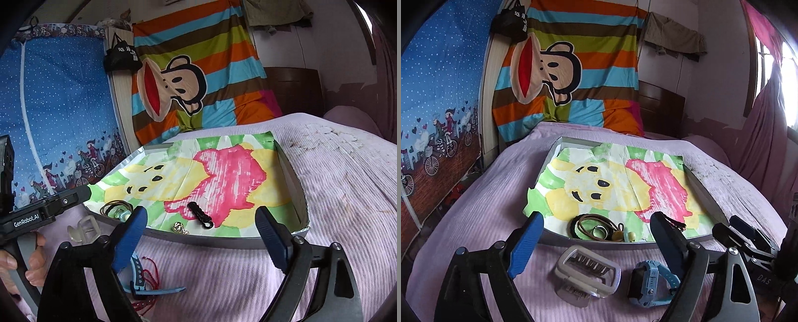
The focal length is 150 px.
greater camera distance (the tray at (295, 183), the spot at pixel (175, 120)) ... the spot at pixel (175, 120)
the spot at pixel (313, 210) distance from lens ... 15 centimetres
Euclidean the spot at pixel (279, 117)–the spot at pixel (132, 204) ... 120 centimetres
closer to camera (the spot at pixel (202, 294) vs the spot at pixel (248, 150)) ... the spot at pixel (202, 294)
the spot at pixel (279, 117) depth from viewpoint ... 105 centimetres
the spot at pixel (89, 67) compared to the spot at pixel (132, 204), nearer ... the spot at pixel (132, 204)
